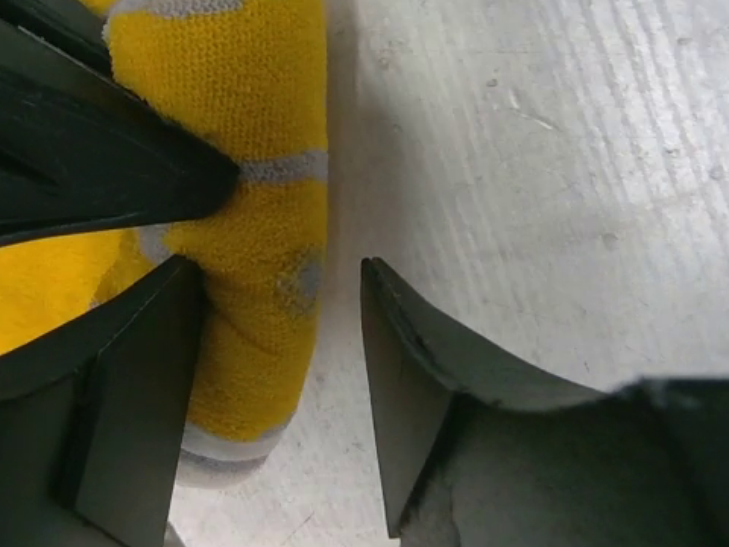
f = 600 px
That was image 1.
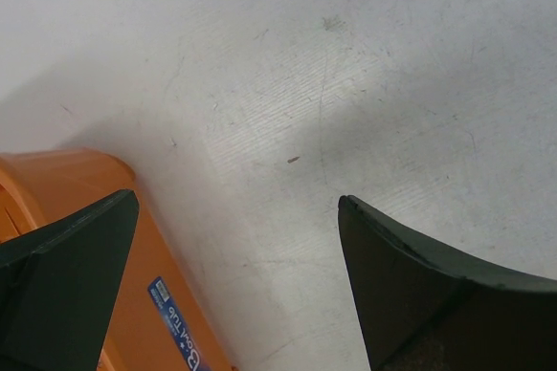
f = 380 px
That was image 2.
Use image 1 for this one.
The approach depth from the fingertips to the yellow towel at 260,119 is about 1 cm.
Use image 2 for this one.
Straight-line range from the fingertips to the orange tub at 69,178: 20 cm.
